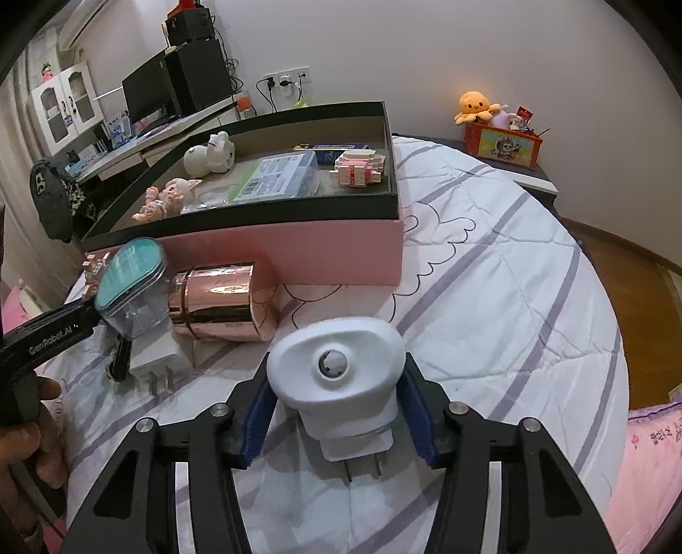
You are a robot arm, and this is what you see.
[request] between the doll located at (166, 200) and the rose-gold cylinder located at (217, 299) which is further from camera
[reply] The doll is farther.
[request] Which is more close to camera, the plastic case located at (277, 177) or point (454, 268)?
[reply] Point (454, 268), I think.
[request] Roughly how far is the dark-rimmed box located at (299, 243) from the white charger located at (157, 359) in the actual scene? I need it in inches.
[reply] About 4.0 in.
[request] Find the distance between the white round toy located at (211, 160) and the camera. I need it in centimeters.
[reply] That's 27.9 cm.
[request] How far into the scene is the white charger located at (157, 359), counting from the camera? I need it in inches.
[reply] Approximately 4.5 in.
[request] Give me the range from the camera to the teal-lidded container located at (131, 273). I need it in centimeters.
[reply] The teal-lidded container located at (131, 273) sits about 11.0 cm away.
